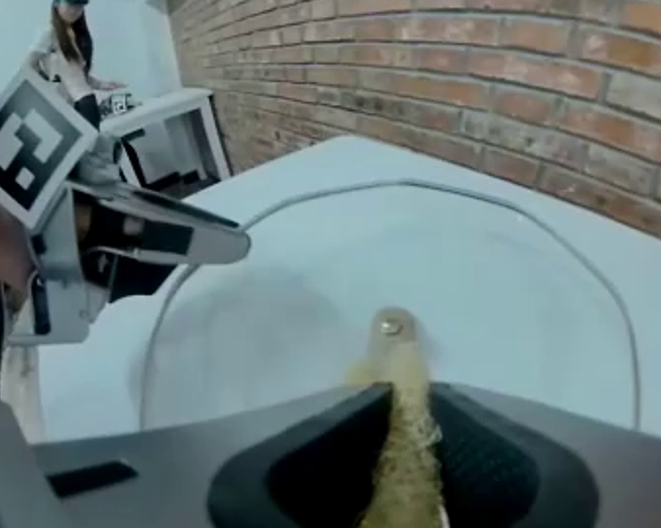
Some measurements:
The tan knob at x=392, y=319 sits 8.7 inches from the camera.
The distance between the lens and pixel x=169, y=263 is 7.6 inches.
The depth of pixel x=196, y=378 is 9.4 inches.
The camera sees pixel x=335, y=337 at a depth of 9.6 inches.
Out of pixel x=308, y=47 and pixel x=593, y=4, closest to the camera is pixel x=593, y=4.
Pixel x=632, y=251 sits 9.1 inches from the camera.
